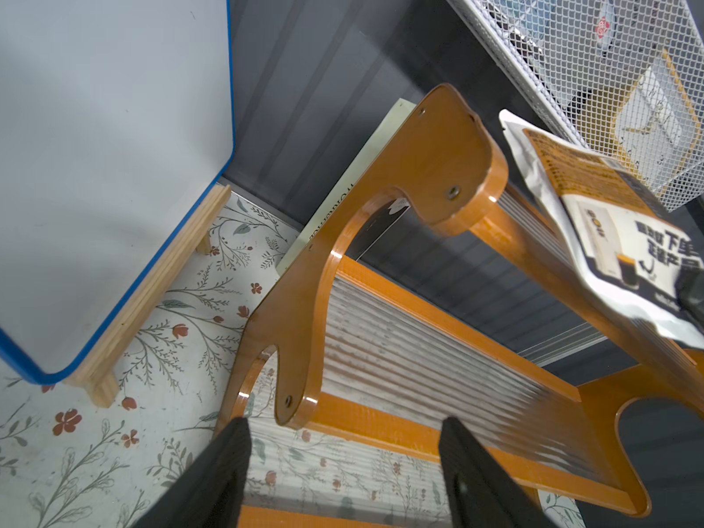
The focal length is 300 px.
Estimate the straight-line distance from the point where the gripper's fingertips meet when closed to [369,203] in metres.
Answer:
0.139

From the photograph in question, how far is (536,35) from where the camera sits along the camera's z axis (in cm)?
27.1

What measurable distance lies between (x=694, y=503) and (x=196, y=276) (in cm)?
87.3

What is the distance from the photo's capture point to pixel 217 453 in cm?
7.5

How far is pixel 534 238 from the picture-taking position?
14.4 centimetres

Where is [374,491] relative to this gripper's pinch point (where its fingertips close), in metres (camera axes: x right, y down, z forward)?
(0.029, 0.196, 0.248)

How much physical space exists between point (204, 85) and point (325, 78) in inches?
7.46

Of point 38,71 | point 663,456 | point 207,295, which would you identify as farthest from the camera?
point 663,456

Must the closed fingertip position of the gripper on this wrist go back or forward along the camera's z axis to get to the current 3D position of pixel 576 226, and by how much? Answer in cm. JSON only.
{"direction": "forward", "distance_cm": 3.7}

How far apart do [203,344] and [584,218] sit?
0.332 meters

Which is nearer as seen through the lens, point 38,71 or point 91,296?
point 38,71

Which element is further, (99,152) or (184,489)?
(99,152)

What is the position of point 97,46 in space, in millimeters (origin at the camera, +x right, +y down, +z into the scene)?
(-136, -109, 154)

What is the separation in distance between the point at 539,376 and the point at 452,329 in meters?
0.181

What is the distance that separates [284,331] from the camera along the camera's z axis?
0.225m

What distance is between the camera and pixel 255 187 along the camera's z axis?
516 mm

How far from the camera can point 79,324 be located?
17.4cm

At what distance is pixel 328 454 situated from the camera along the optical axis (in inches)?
13.09

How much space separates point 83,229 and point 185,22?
0.166 metres

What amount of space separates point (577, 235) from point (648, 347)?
13.3cm

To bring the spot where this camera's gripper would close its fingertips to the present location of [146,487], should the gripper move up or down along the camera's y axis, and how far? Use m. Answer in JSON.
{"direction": "down", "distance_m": 0.115}

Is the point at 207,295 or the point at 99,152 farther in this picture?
the point at 207,295

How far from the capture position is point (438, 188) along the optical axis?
14.0cm

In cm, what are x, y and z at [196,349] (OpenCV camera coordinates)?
(-16.3, 8.4, 30.6)

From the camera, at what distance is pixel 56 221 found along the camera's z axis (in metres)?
0.147

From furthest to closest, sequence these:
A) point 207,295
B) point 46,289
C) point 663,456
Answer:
point 663,456, point 207,295, point 46,289

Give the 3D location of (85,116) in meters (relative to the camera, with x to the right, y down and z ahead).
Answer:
(-0.143, -0.074, 0.154)
